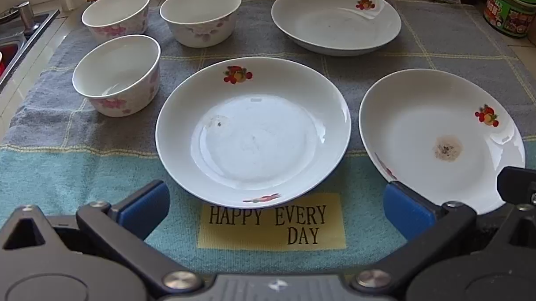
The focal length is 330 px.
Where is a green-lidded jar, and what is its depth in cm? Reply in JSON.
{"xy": [512, 5], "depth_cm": 43.9}
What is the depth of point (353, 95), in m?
0.374
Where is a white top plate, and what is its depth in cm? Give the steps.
Location: (255, 130)
Endpoints: (156, 124), (348, 141)
Size in the image = √((348 - 156)² + (141 - 124)²) = 193 px
True size ≈ 17.9 cm
Distance = focal length · true size / size in the image = 330 · 17.9 / 193 = 30.6 cm
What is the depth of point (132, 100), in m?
0.322
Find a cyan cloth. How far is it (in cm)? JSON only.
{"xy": [61, 156], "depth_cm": 30.9}
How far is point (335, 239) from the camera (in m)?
0.251
